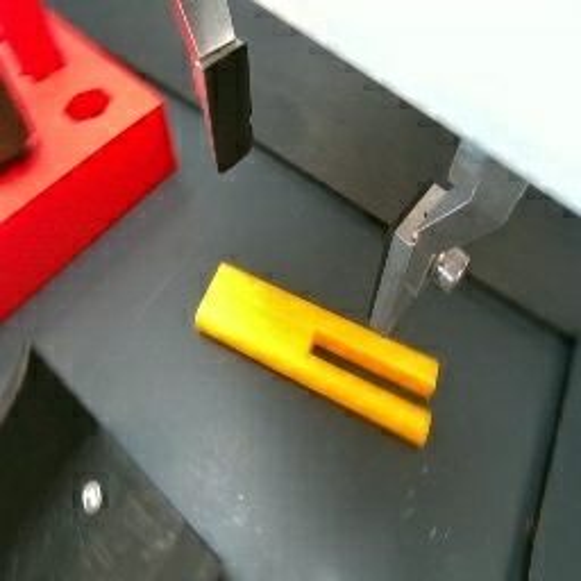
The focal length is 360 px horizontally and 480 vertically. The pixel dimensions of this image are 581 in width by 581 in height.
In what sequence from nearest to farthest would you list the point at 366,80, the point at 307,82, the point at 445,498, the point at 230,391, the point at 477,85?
the point at 477,85, the point at 445,498, the point at 230,391, the point at 366,80, the point at 307,82

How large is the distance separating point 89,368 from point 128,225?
9.6 centimetres

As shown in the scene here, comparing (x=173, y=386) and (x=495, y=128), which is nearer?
(x=495, y=128)

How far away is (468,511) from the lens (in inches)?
7.46

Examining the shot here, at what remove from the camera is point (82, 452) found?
198 millimetres

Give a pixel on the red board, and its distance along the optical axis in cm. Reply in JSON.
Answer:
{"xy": [114, 162], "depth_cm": 26.5}

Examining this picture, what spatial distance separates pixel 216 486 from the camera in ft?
0.646

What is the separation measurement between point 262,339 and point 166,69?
26.1 centimetres

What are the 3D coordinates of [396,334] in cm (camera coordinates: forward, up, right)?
(23.8, -2.2, 7.6)

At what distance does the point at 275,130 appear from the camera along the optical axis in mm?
310

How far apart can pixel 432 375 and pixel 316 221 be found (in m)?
0.127

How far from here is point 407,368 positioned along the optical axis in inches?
8.30

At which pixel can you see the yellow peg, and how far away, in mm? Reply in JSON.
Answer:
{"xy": [273, 330], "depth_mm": 224}

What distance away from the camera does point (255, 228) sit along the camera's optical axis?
0.283 meters

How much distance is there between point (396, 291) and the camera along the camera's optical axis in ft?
0.339

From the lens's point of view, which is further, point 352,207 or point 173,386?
point 352,207

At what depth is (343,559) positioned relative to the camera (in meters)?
0.180

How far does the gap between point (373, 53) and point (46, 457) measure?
20.5cm

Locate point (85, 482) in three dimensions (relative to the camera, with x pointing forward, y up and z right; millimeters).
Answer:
(191, -79, -108)
